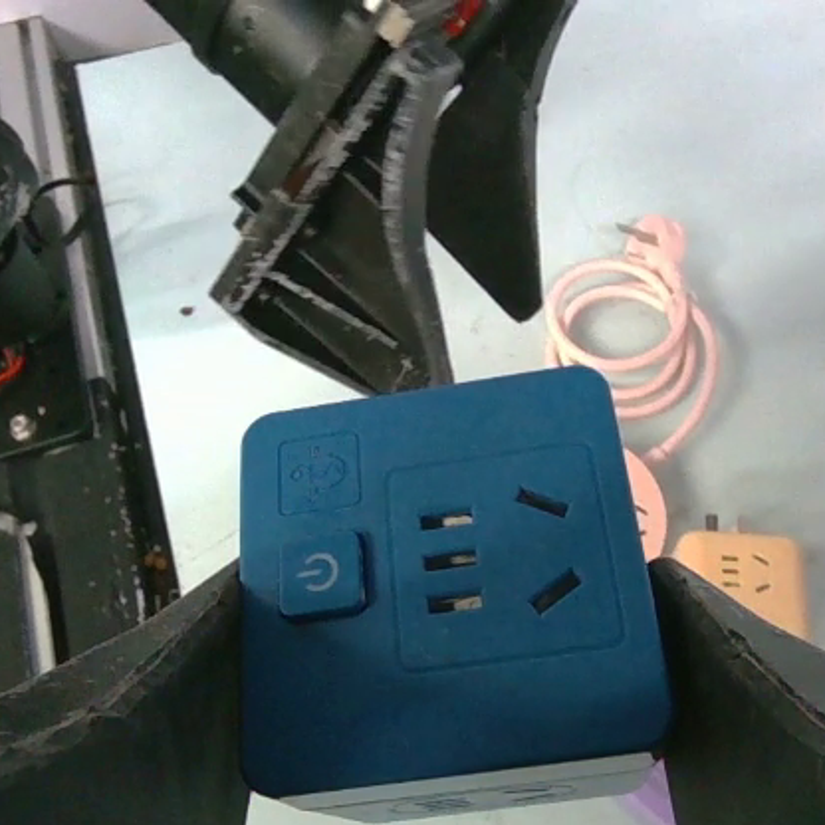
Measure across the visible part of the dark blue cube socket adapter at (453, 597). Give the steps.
Actual span ≈ 5.6 cm
Endpoints: (245, 621), (645, 575)
Span in the image = √((645 − 245)² + (621 − 575)²) = 403 px
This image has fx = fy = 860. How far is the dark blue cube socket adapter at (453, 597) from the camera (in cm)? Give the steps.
Distance = focal length × actual span ÷ span in the image = 860 × 5.6 ÷ 403 = 12.0 cm
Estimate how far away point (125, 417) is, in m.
0.52
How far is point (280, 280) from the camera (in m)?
0.25
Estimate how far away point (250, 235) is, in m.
0.24
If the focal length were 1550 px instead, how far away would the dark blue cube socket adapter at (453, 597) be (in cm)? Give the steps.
Distance = focal length × actual span ÷ span in the image = 1550 × 5.6 ÷ 403 = 21.5 cm
